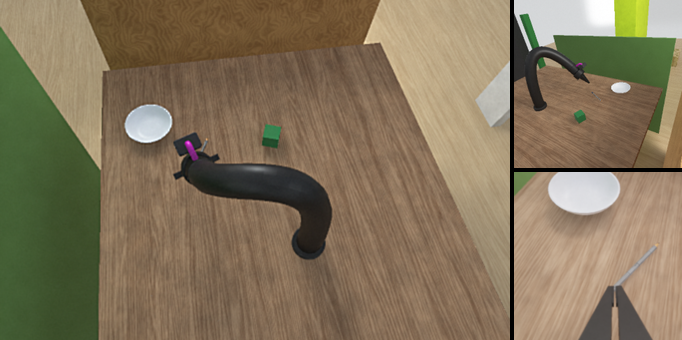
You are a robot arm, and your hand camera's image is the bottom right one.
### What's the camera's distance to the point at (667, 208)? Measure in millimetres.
approximately 280 mm

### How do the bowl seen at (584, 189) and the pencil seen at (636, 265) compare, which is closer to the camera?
the pencil

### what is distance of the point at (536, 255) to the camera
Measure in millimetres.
approximately 248 mm

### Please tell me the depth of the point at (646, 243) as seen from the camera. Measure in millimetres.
approximately 244 mm

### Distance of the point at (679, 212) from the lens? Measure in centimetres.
approximately 27.3 cm

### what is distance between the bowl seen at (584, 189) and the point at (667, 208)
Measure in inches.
approximately 7.6 in

